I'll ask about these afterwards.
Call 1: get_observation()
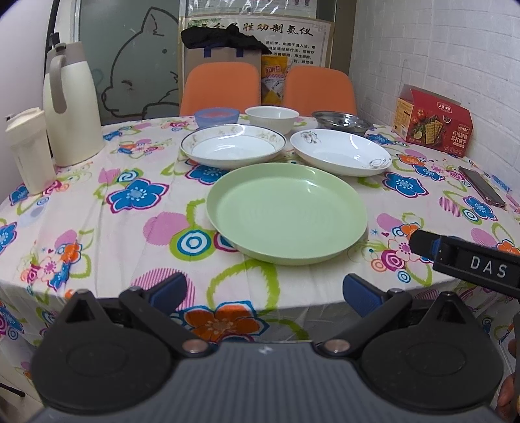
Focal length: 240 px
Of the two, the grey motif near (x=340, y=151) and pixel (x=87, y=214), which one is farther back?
The grey motif near (x=340, y=151)
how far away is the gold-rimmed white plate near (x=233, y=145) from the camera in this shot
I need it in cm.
42.8 centimetres
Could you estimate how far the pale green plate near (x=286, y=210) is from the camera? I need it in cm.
28.4 centimetres
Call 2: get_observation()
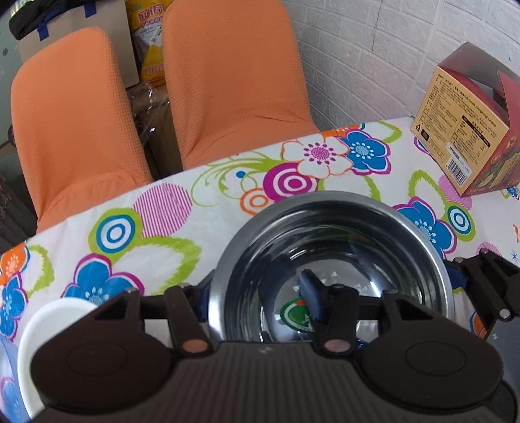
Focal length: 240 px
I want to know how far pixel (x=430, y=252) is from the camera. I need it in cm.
12.3 centimetres
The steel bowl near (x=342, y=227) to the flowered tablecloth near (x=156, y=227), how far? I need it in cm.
14.3 centimetres
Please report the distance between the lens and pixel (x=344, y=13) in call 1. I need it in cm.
107.4 centimetres
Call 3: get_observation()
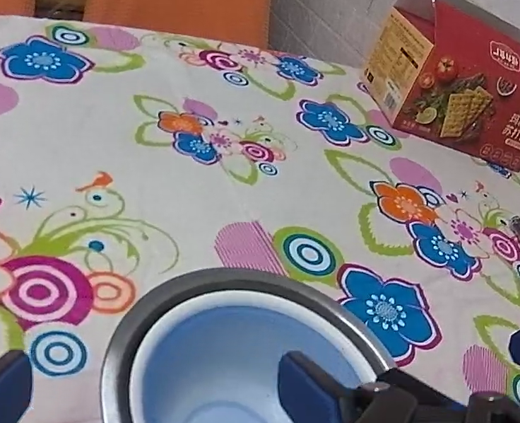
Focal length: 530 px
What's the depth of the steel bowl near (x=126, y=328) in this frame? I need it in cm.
20.5 centimetres
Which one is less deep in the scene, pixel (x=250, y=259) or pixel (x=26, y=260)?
Pixel (x=26, y=260)
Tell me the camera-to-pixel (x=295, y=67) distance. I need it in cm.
61.9 centimetres
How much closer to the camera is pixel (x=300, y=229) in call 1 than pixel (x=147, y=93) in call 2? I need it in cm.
41.1 centimetres
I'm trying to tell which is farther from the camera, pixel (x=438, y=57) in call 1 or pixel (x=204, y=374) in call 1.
Pixel (x=438, y=57) in call 1
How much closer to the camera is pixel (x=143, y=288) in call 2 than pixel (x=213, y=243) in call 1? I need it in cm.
7.8 centimetres
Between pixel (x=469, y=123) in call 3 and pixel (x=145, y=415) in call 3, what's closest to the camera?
Pixel (x=145, y=415) in call 3
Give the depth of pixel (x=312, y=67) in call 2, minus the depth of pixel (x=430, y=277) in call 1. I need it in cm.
53.5 centimetres
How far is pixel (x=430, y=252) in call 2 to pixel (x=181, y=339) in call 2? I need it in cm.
14.0 centimetres
